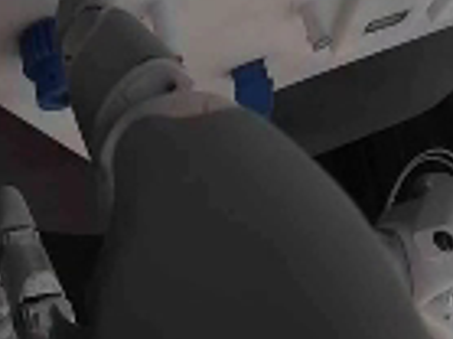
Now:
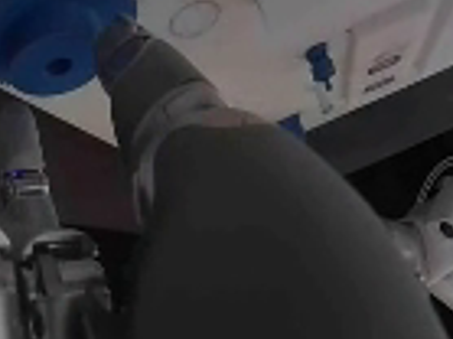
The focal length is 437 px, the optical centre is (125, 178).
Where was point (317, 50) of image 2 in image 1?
out of view
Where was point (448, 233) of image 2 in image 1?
[443, 244]
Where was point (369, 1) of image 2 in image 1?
out of view
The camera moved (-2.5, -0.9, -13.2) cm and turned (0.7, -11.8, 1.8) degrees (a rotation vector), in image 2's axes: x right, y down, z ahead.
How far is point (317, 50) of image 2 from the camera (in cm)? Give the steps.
Same point in image 1: out of view, so can't triangulate
Estimated depth ≈ 23.4 cm
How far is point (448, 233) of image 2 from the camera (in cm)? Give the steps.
Same point in image 1: (443, 244)
Lens distortion: too large to triangulate
Estimated depth ≈ 35.4 cm
